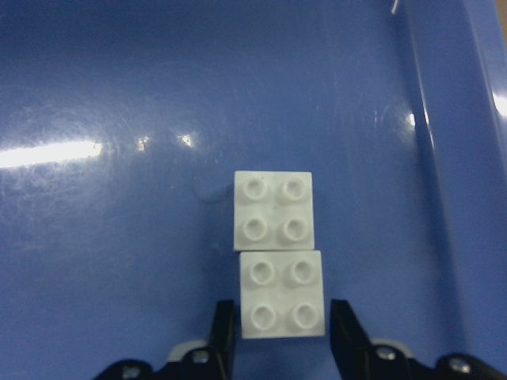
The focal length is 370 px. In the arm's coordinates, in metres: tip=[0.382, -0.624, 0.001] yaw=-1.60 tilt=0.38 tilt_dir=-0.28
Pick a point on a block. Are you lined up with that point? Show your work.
Block: at (282, 297)
Going straight down, the gripper lands at: (282, 322)
Error right in the image: about -0.004 m
Error up in the image: about 0.012 m
Image right, in the arm's axes = (cos(yaw), sin(yaw)) = (cos(-1.60), sin(-1.60)) = (-0.029, -1.000)
Image up, in the arm's axes = (-sin(yaw), cos(yaw)) = (1.000, -0.029)
Move = error right * image right + error up * image up = -0.004 * (-0.029, -1.000) + 0.012 * (1.000, -0.029) = (0.012, 0.004) m
Target = tip + move = (0.382, -0.624) + (0.012, 0.004) = (0.394, -0.620) m
Distance to move = sqrt(0.012^2 + 0.004^2) = 0.013 m
Lined up (within 0.02 m)? 0.013 < 0.02, so yes
